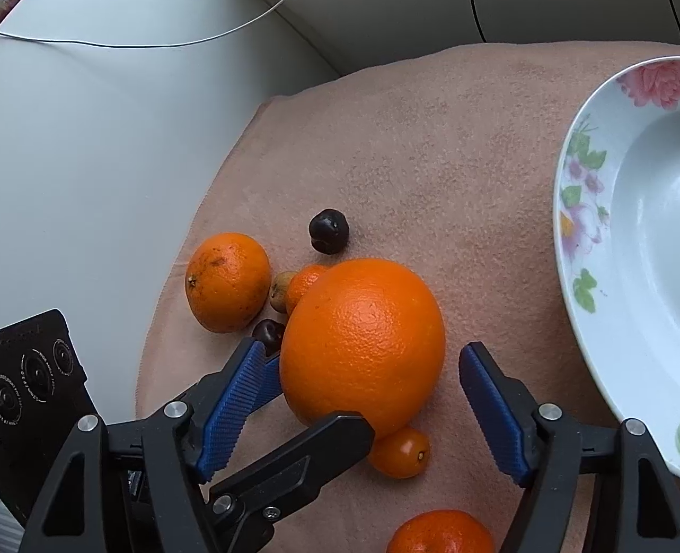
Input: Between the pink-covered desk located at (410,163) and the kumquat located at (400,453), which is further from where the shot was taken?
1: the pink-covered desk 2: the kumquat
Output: 1
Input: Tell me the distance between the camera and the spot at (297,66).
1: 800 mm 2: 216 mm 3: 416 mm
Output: 3
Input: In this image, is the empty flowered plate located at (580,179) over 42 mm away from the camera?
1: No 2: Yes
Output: 2
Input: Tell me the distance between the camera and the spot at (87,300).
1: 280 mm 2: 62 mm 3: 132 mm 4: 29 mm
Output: 1
